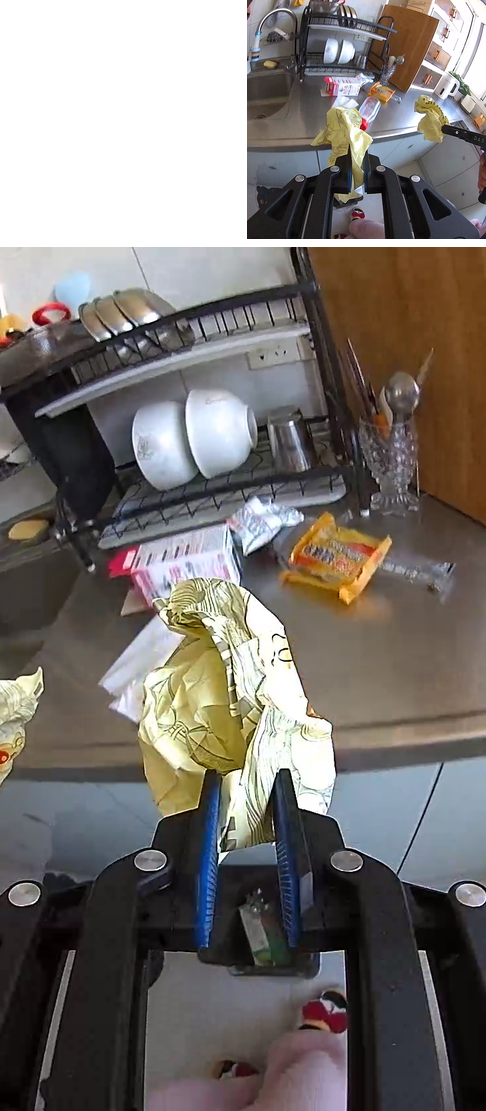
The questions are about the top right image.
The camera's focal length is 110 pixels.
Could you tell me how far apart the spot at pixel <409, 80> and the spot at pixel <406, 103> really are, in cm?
I'd say 15.7cm.
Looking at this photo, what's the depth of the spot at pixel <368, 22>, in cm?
Maybe 33.6cm.
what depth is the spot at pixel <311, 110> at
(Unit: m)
Approximately 0.339m.
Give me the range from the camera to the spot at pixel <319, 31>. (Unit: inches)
It's 18.3in away.
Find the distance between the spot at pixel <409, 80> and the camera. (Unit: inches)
Somewhere near 23.4in.
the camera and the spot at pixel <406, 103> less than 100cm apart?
yes
